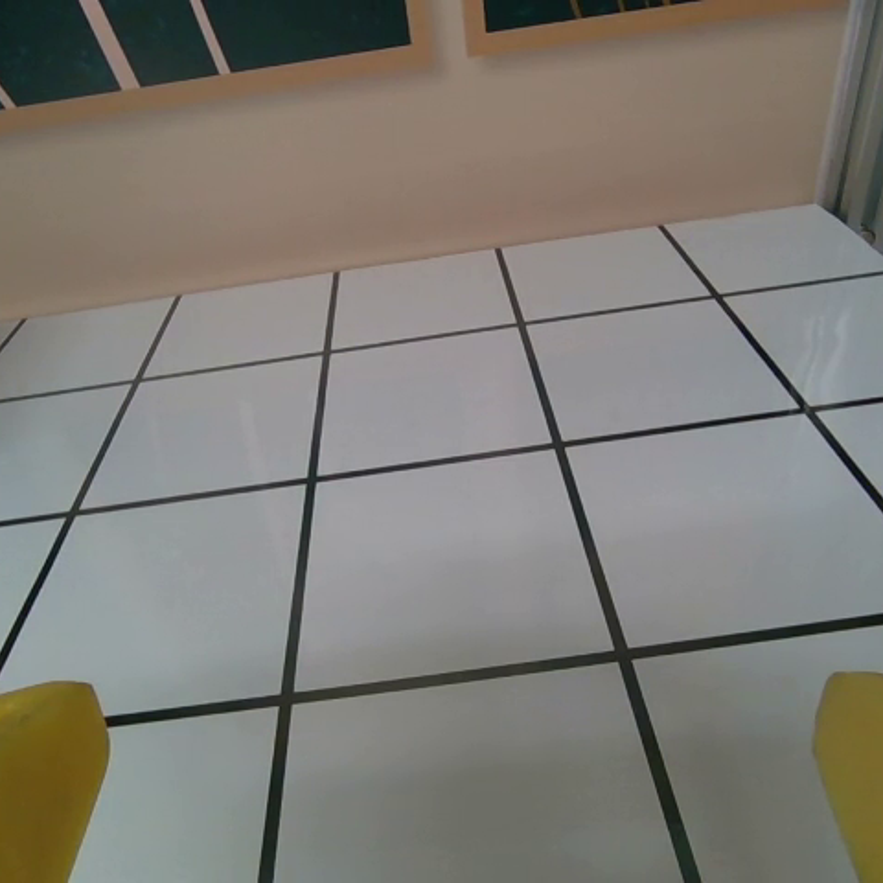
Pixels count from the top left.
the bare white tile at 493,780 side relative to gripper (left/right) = right
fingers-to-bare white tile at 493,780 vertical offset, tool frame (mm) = down 88
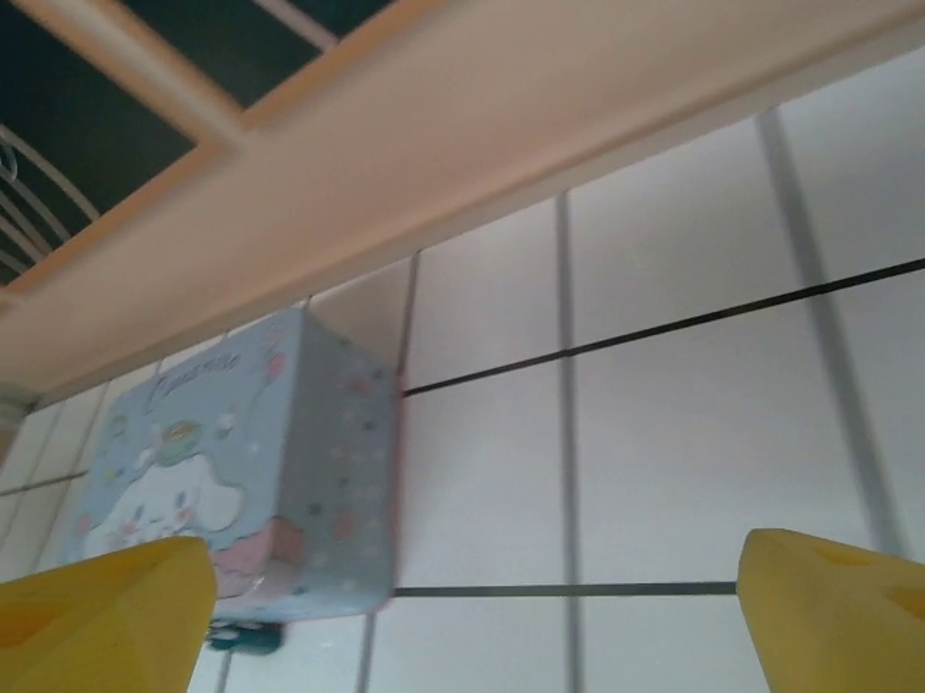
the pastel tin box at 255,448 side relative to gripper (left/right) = left
